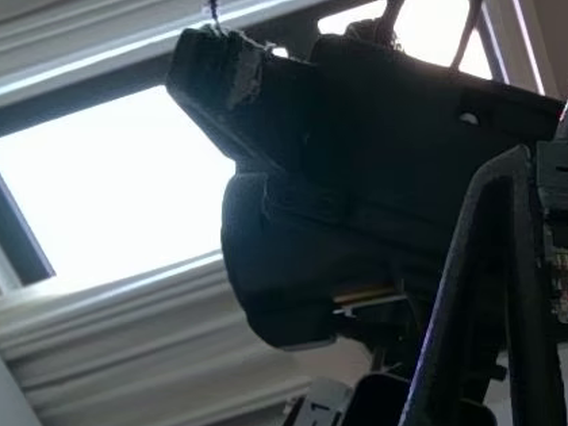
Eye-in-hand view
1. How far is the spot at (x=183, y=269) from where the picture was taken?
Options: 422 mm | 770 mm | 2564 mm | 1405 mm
2564 mm
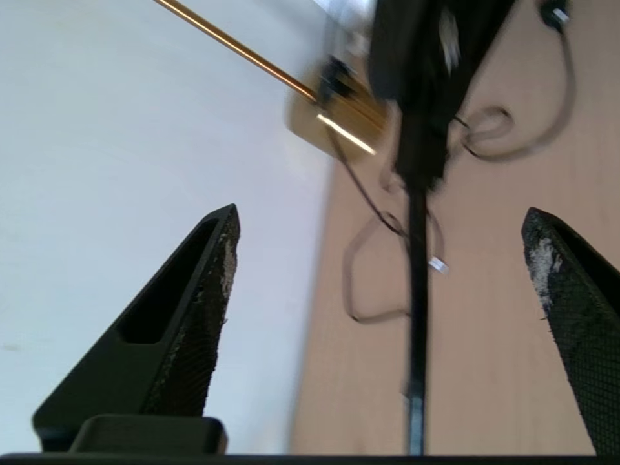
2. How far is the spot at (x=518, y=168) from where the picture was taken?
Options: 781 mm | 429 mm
429 mm
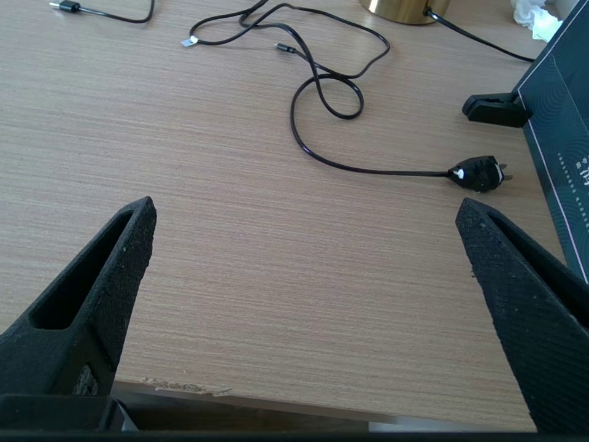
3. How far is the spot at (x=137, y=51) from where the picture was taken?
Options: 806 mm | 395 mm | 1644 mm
395 mm
